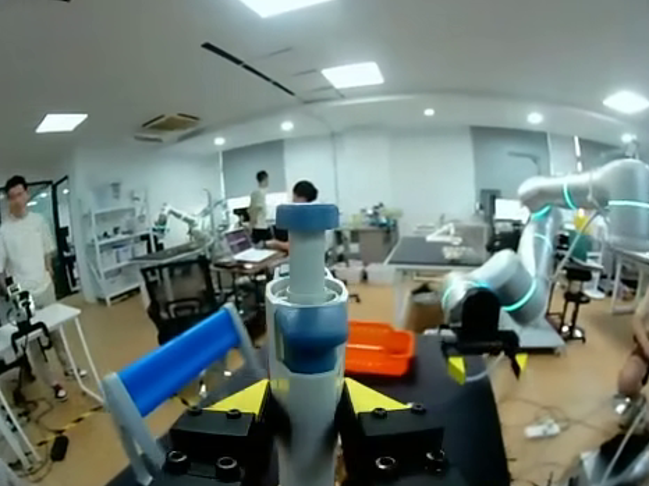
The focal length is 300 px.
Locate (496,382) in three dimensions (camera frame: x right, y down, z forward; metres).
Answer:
(1.210, 0.918, 1.626)

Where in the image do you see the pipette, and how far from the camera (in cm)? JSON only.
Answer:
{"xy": [307, 327], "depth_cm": 7.2}

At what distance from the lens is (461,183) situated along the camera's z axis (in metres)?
4.986

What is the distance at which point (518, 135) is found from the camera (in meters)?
4.454

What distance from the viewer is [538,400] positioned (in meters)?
1.330

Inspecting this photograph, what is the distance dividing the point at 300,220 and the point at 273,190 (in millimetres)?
6302

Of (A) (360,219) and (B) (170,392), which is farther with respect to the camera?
(A) (360,219)

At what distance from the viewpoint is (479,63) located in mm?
2411

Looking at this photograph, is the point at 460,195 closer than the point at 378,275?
No

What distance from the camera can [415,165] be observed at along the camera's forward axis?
518.9 cm

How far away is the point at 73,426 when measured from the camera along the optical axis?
3.650ft

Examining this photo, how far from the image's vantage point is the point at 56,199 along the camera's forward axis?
3883 mm

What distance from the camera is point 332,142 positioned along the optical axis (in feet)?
18.511

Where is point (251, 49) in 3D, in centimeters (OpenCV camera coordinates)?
(-61.4, -177.1, 220.2)

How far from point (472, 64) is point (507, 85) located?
794mm

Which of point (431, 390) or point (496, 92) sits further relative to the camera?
point (496, 92)

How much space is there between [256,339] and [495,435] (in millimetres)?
2371

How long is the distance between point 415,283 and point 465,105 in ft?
8.929
